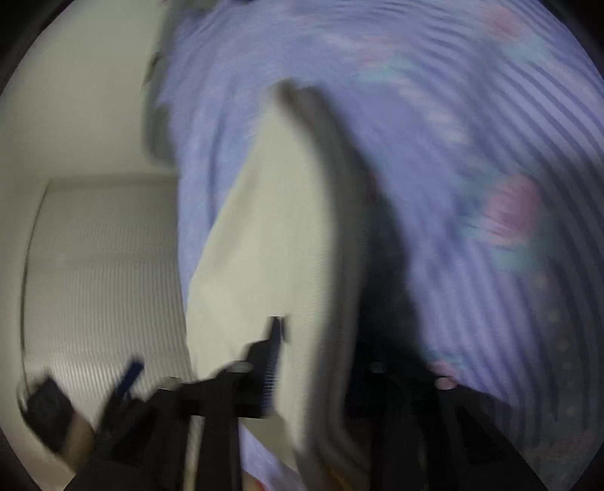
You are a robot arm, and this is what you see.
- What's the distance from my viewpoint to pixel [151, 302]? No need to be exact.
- 157 cm or so.
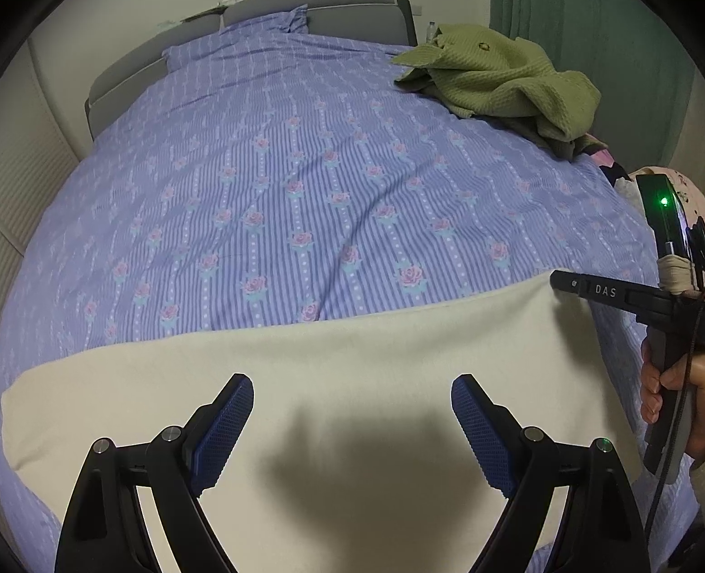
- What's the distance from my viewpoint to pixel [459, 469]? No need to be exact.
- 16 cm or so.
